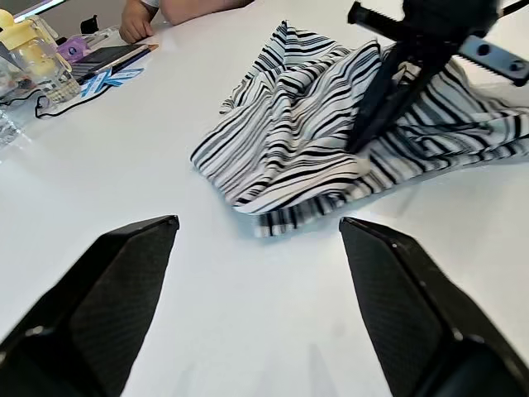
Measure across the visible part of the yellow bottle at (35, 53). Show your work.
Actual size ≈ 7.7 cm
Opposite edges: (20, 67), (48, 43)
Size in the image = sqrt((48 - 20)^2 + (67 - 43)^2) = 37 px
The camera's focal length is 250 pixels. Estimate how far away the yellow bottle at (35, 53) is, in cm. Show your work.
Distance = focal length * actual size / size in the image = 250 * 7.7 / 37 = 52.0 cm
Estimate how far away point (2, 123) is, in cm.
48.6
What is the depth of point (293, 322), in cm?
15.1
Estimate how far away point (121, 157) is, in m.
0.332
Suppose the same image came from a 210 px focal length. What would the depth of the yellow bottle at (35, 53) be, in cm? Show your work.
Distance = focal length * actual size / size in the image = 210 * 7.7 / 37 = 43.7 cm
